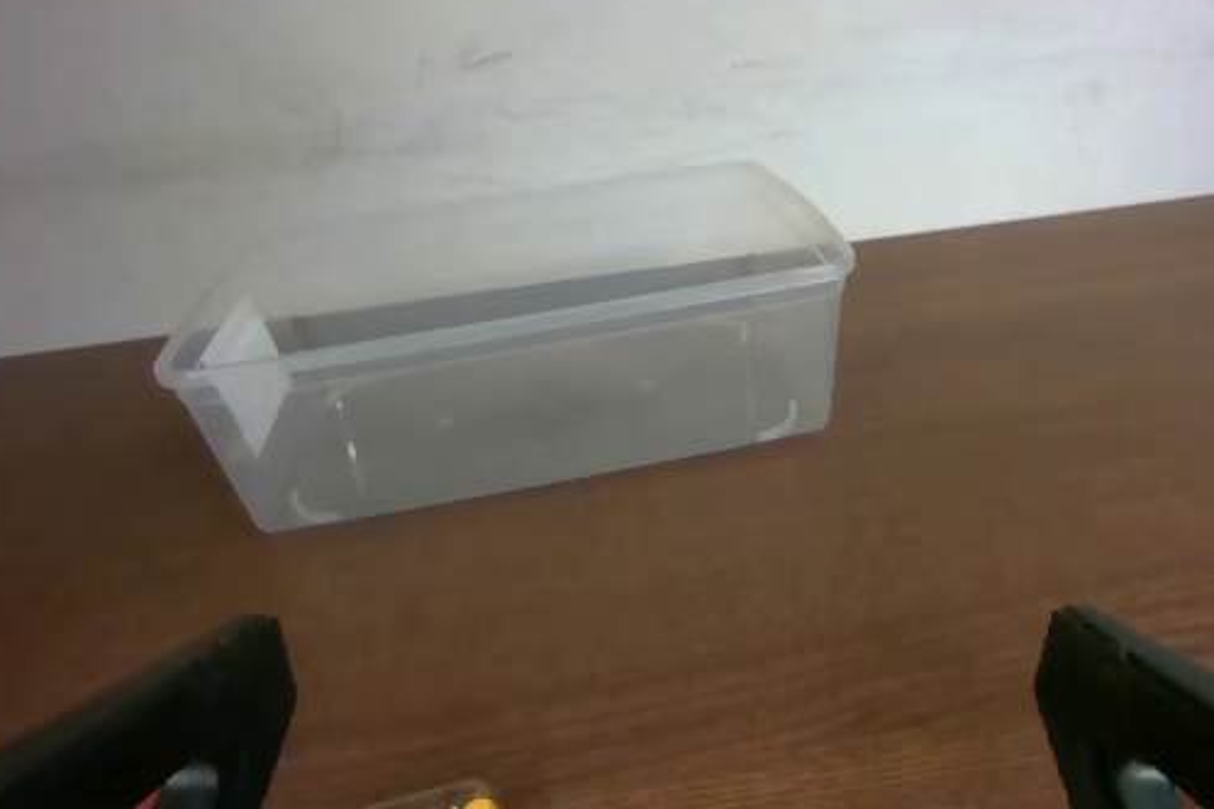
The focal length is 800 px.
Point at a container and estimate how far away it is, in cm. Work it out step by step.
Pixel: (503, 344)
Edges: (183, 399), (841, 282)
Apparent size = sqrt((841 - 183)^2 + (399 - 282)^2) = 668 px
Actual size: about 28.5 cm
Distance = focal length * actual size / apparent size = 800 * 28.5 / 668 = 34.1 cm
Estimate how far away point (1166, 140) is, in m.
0.630
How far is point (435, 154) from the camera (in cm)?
56.7
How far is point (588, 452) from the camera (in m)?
0.392
